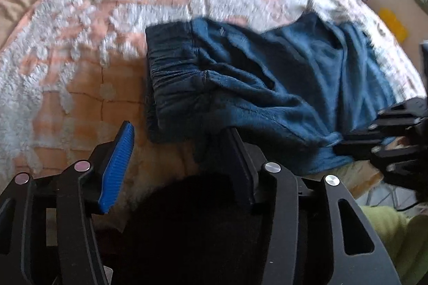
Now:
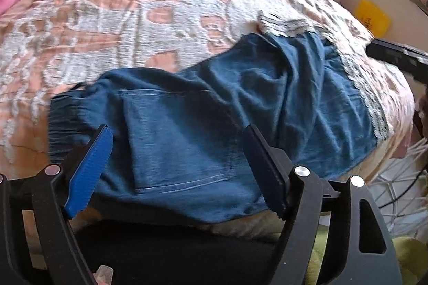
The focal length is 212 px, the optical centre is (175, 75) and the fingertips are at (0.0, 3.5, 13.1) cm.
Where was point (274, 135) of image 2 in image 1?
[335, 100]
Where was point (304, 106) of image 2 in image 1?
[354, 81]
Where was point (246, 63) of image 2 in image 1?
[309, 36]
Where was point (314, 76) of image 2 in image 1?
[359, 59]
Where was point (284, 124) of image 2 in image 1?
[342, 91]
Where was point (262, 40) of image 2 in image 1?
[320, 20]
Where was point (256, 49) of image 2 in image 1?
[315, 27]
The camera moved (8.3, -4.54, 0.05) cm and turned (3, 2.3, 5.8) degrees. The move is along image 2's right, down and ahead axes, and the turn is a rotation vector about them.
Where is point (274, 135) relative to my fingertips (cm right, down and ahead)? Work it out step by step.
In image 1: (335, 100)
Lens distortion: too large to triangulate
Estimated depth ≈ 21.5 cm
Right of the camera ≈ 11.2 cm
Down from the camera ≈ 6.8 cm
From the fingertips = (right, down, depth) − fingertips = (11.2, 6.8, 21.5) − (0.0, 3.5, 13.1) = (11.2, 3.3, 8.4) cm
Between the fingers? no
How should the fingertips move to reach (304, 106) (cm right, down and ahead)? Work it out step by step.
In image 1: (354, 81)
Lens distortion: too large to triangulate
Estimated depth ≈ 23.1 cm
Right of the camera ≈ 16.4 cm
Down from the camera ≈ 4.0 cm
From the fingertips = (right, down, depth) − fingertips = (16.4, 4.0, 23.1) − (0.0, 3.5, 13.1) = (16.4, 0.5, 10.0) cm
Between the fingers? no
